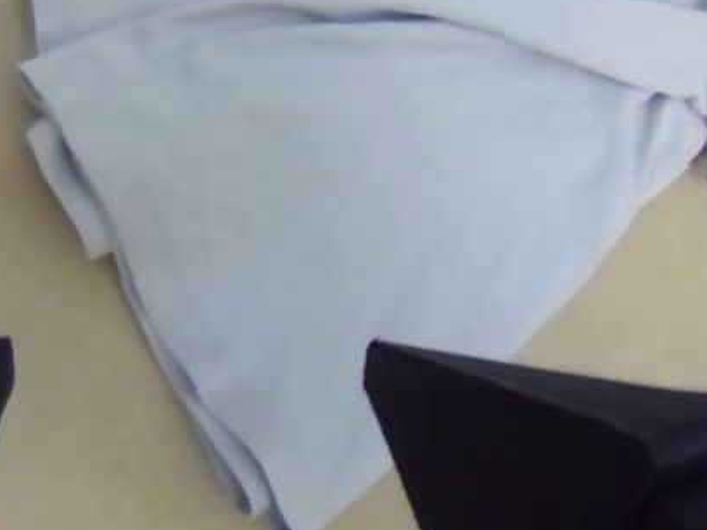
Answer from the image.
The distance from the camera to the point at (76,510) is 17.2 cm.
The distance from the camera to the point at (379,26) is 23.5 cm.
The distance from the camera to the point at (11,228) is 16.0 cm.
